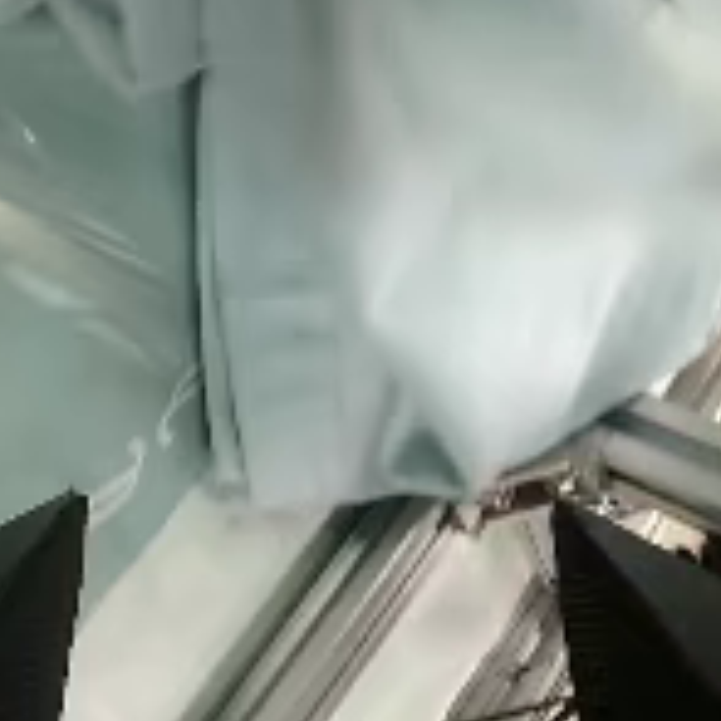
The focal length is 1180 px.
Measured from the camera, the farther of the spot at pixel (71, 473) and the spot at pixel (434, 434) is the spot at pixel (434, 434).
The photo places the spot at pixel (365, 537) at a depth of 28.7 centimeters.
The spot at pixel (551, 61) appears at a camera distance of 22.1 centimeters.
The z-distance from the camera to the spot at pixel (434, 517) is 29.2 centimeters.
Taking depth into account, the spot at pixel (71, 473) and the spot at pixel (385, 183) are 7.7 centimeters apart.
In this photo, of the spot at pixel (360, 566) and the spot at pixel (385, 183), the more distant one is the spot at pixel (360, 566).
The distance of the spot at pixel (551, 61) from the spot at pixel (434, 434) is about 8.1 centimeters.
